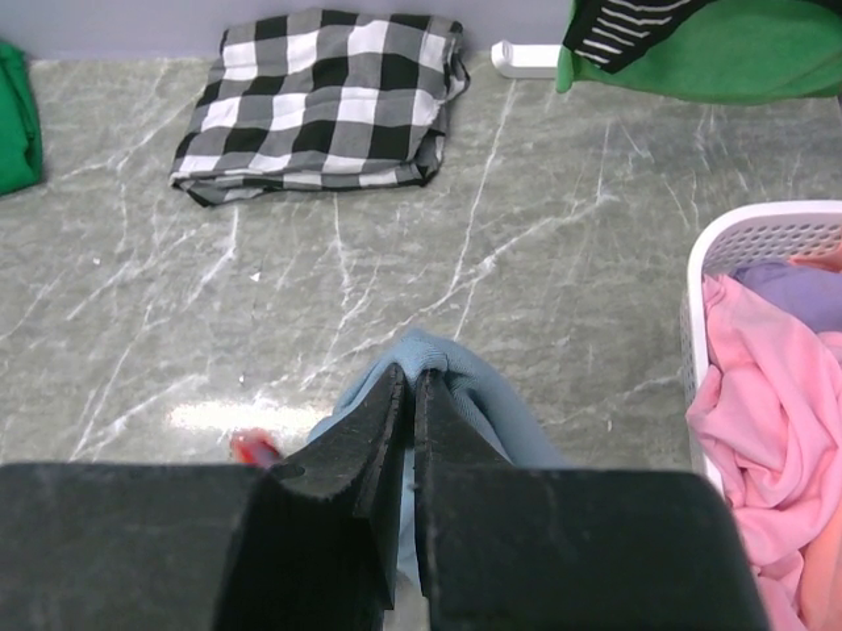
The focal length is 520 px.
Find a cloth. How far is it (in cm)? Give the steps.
Pixel: (320, 99)
Endpoints: (193, 113), (466, 86)
Size in pixels = √((466 - 193)² + (113 - 86)²) = 274 px
True size ≈ 30.0 cm
Distance = focal length × true size / size in pixels = 520 × 30.0 / 274 = 56.9 cm
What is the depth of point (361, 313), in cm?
50.1
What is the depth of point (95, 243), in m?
0.547
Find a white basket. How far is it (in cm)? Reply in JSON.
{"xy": [753, 233], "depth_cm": 43.2}
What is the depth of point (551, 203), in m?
0.526
